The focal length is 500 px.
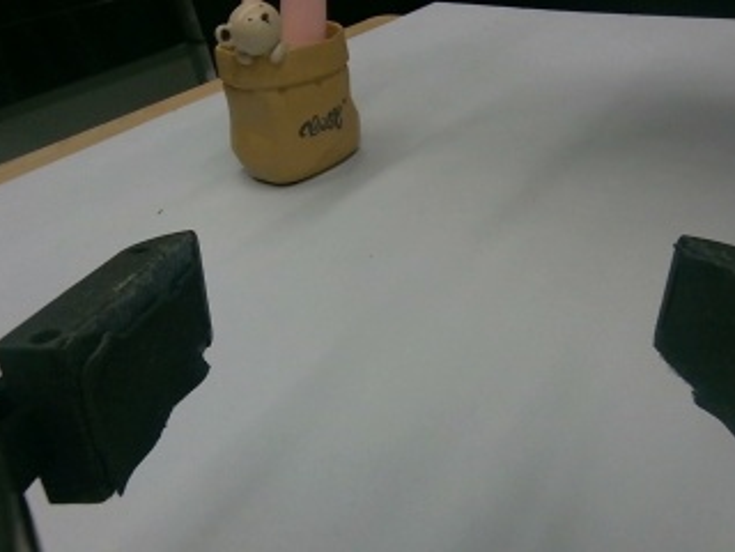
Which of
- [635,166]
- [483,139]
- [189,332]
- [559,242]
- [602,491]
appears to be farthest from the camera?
[483,139]

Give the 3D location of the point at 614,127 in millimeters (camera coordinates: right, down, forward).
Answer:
(169, -101, 330)

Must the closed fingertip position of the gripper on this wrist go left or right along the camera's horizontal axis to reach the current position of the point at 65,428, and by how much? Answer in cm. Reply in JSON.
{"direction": "left", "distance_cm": 5.6}

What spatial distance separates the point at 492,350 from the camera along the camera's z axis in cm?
19.5

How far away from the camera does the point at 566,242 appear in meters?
0.242

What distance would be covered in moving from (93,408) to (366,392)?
5.07 inches

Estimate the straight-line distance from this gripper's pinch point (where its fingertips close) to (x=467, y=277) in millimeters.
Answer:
124

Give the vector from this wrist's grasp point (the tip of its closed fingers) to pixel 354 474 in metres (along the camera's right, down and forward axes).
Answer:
(-0.021, 0.063, 0.052)

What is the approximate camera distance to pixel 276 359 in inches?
8.16

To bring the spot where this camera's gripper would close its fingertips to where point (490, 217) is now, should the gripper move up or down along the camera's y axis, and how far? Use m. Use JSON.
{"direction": "up", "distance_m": 0.034}

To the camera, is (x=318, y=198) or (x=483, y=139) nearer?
(x=318, y=198)

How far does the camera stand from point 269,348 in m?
0.212

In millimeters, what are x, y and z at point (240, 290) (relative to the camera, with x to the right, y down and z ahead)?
(-61, 7, 244)

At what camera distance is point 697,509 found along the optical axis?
0.139 metres

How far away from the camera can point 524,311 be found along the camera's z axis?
0.209 metres

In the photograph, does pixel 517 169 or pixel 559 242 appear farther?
pixel 517 169

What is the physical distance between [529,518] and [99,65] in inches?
73.24

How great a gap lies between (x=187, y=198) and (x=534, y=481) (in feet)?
0.866

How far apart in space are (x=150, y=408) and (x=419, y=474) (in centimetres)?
10.5

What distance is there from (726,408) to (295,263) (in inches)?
8.12

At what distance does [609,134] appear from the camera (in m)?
0.323

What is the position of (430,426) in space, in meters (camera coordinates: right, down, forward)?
(0.022, 0.053, 0.173)

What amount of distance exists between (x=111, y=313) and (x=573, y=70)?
0.447 m

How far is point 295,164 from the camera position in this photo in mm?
307

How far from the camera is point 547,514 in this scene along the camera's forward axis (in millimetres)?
144

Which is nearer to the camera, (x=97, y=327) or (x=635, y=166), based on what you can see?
(x=97, y=327)

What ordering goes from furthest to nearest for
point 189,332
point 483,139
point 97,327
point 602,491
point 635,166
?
point 483,139 > point 635,166 > point 602,491 > point 189,332 > point 97,327
